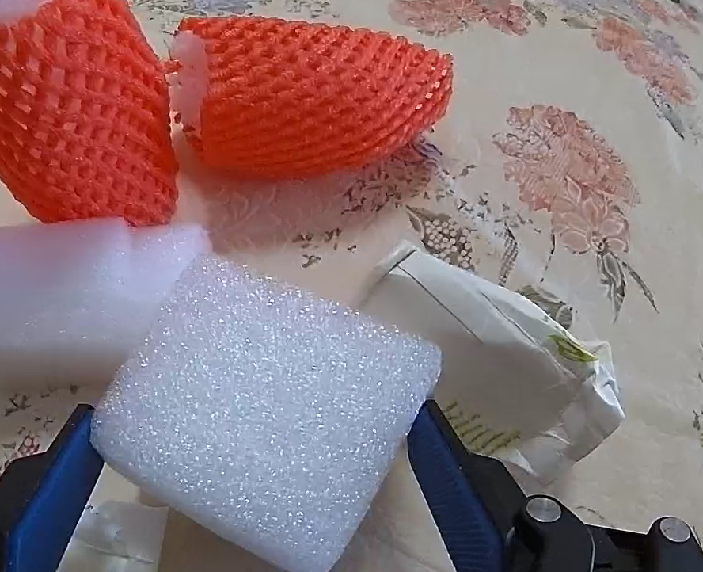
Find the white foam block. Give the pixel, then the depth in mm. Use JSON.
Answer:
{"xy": [268, 399], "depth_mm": 107}

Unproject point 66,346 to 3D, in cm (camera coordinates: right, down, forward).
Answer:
(-8.6, 1.9, 13.0)

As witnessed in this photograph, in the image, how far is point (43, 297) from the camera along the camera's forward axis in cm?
12.7

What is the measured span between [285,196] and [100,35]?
0.361 feet

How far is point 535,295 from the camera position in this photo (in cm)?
19.7

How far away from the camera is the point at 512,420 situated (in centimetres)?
13.7

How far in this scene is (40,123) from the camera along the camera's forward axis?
12.2 centimetres

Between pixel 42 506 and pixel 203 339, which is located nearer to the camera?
pixel 42 506

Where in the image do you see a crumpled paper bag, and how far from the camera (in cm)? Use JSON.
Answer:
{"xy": [510, 367], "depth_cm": 13.0}

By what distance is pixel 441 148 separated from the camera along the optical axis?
24.1 centimetres

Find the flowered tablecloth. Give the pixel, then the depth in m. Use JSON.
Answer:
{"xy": [613, 177], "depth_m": 0.250}

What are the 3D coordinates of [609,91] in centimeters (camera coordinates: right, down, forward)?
(19.8, -14.0, 30.7)

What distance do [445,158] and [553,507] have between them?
7.49 inches

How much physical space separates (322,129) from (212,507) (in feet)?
0.460

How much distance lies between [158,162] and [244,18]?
0.069 metres

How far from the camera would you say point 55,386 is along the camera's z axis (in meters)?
0.150

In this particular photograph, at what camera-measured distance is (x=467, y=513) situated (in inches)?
3.26

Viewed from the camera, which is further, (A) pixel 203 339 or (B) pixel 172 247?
(B) pixel 172 247

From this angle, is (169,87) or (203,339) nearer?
(203,339)

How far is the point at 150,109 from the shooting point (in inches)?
6.14
